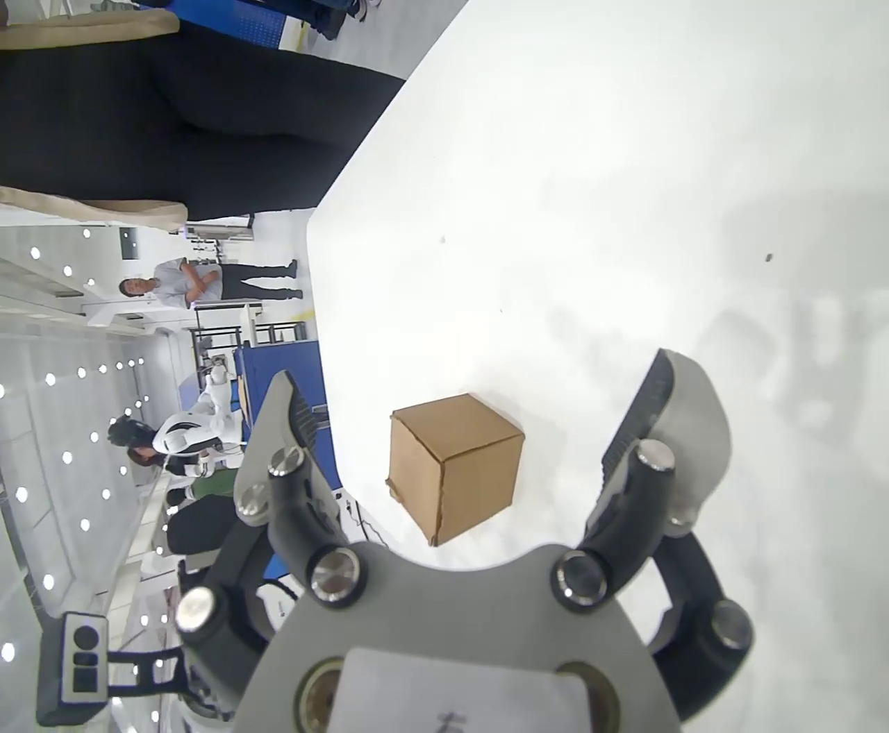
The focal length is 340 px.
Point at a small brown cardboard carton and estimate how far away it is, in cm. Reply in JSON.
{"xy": [455, 454], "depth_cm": 23.1}
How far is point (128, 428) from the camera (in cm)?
169.6
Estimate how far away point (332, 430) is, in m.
0.691
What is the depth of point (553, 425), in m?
0.242
